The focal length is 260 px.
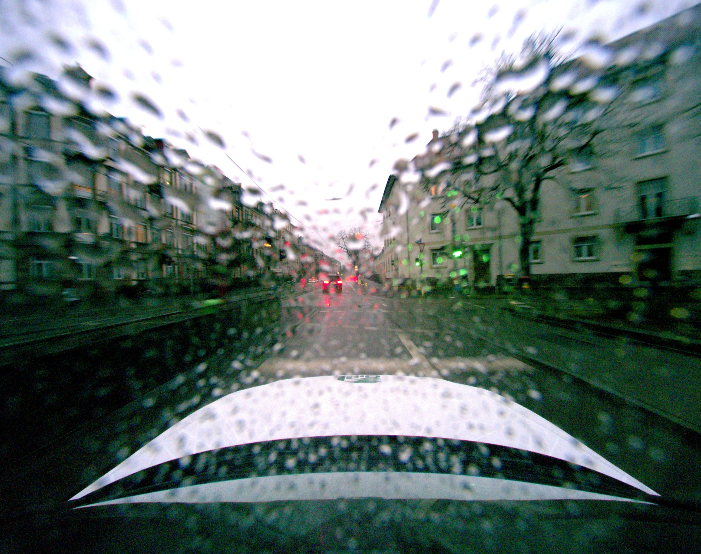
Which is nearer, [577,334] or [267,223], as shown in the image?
[577,334]

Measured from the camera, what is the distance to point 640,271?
16172 millimetres

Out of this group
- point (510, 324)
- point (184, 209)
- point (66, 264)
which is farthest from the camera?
point (66, 264)

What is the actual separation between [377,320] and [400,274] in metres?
15.0

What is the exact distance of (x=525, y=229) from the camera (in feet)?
53.9

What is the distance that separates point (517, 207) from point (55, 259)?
34.8 metres

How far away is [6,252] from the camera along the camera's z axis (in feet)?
64.4

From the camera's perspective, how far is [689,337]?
464 centimetres

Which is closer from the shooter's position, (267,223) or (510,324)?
(510,324)

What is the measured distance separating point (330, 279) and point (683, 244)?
23195 millimetres

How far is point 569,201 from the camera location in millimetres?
18094

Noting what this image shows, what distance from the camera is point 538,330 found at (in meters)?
6.81

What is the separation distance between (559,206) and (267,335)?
21307mm

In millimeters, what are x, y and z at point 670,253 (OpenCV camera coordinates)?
(18444, -1243, 15355)

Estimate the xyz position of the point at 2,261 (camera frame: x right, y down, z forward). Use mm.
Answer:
(-26212, -1001, 19469)

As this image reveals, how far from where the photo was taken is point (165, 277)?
3051cm

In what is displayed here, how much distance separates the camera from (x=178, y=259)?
32.5 m

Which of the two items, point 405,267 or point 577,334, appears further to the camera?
point 405,267

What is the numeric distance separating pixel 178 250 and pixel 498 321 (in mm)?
36268

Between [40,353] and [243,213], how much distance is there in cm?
360

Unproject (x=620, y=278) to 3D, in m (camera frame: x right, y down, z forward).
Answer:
(16.75, 0.21, 16.57)

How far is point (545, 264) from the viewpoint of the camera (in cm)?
1899

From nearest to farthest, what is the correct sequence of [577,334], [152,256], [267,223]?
[577,334] < [152,256] < [267,223]
